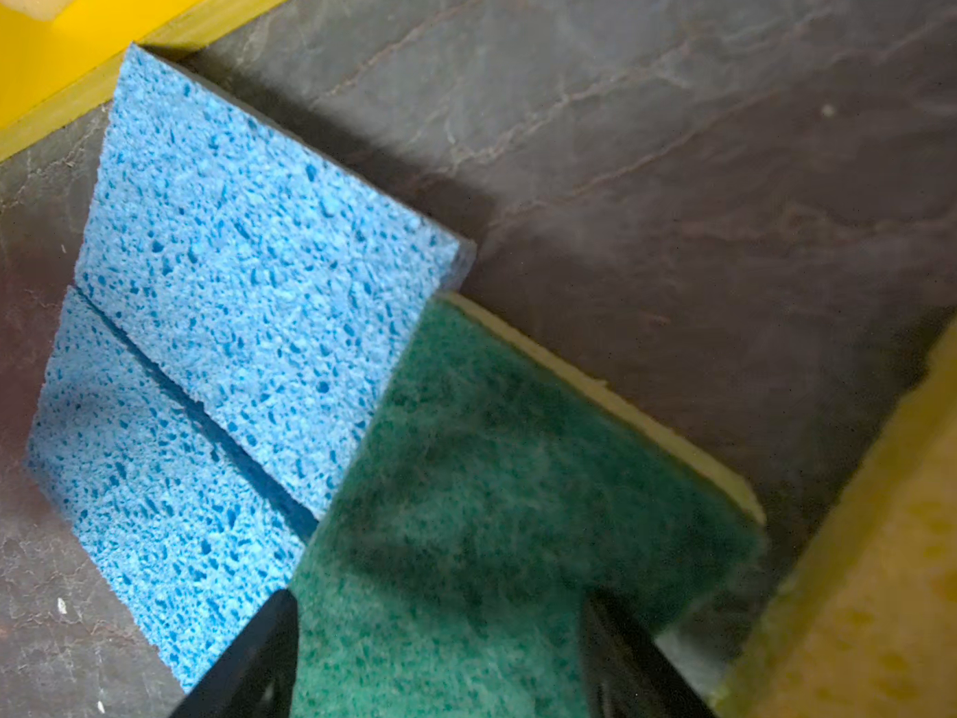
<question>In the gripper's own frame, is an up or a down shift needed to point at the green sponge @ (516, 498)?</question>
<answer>Up.</answer>
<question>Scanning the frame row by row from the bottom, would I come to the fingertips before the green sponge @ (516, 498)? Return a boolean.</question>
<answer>True.</answer>
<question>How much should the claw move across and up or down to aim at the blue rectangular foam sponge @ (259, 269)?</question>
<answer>Left by 42 millimeters / up by 52 millimeters.</answer>
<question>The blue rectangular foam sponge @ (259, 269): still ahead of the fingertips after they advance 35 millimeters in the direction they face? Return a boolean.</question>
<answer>True</answer>
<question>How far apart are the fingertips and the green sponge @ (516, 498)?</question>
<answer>30 millimeters.</answer>
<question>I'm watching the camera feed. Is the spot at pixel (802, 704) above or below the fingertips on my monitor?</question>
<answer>Below.</answer>
